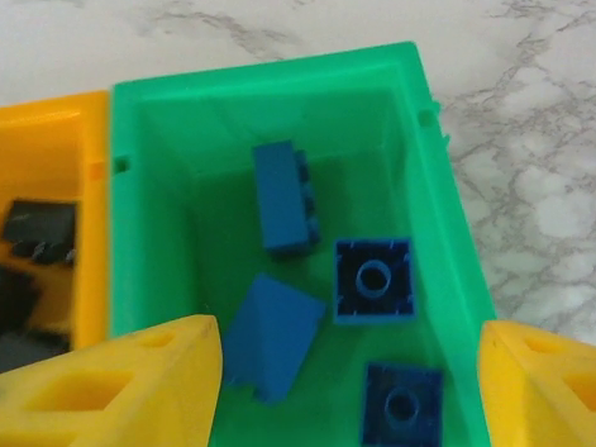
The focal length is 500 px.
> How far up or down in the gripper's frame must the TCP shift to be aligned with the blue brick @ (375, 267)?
53 mm down
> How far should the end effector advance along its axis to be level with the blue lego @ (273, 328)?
~79 mm
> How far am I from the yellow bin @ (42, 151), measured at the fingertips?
~168 mm
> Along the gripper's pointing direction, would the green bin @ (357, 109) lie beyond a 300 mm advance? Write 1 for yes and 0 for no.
0
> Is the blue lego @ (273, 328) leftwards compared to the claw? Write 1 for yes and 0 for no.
1
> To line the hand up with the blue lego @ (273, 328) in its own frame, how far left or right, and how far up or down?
30 mm left, 72 mm down
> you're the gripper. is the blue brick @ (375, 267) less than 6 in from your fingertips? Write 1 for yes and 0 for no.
1
